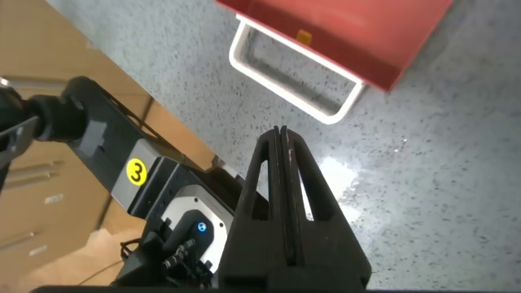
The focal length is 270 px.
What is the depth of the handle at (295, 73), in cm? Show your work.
Actual span ≈ 14.8 cm
Opposite edges: (234, 36), (351, 106)
Span in pixels = √((351 - 234)² + (106 - 36)²) = 136 px
Distance = focal length × actual span / span in pixels = 270 × 14.8 / 136 = 29.4 cm
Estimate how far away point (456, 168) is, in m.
0.25
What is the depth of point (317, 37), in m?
0.29
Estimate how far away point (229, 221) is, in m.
0.43
